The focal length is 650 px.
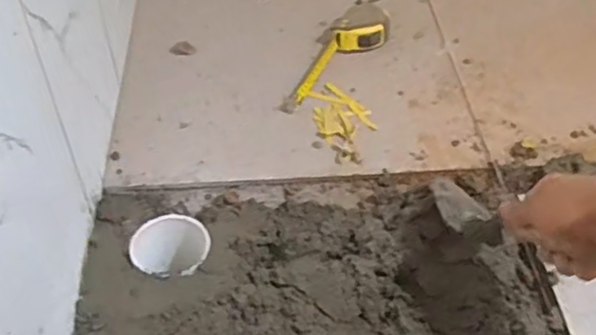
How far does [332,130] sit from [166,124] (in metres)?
0.230

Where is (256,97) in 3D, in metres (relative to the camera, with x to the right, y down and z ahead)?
(-0.059, -0.103, 0.961)

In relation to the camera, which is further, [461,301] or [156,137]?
[156,137]

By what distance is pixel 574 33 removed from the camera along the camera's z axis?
1.107 m

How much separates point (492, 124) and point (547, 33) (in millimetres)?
291

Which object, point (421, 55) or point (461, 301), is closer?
point (461, 301)

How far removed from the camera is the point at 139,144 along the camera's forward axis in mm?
886

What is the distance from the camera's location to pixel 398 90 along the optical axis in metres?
0.983

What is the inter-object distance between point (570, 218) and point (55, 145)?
0.477 meters

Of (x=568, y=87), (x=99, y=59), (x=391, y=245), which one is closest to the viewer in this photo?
(x=391, y=245)

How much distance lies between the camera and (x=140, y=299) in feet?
2.333

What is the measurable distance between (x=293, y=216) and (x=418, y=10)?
1.736ft

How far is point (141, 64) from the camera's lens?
3.264ft

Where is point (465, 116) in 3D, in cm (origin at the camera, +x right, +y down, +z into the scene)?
(24.3, -7.3, 93.4)

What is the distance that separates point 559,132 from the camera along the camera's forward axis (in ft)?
3.026

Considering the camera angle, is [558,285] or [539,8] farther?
[539,8]

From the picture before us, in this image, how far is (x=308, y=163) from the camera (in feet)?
2.843

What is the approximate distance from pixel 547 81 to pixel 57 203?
75.1 centimetres

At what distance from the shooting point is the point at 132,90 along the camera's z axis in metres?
0.956

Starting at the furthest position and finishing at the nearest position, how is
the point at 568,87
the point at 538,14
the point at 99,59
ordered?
the point at 538,14, the point at 568,87, the point at 99,59

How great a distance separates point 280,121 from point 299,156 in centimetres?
7.5

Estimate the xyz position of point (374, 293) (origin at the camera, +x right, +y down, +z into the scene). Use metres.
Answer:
(0.083, 0.134, 0.699)

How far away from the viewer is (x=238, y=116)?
3.061 feet
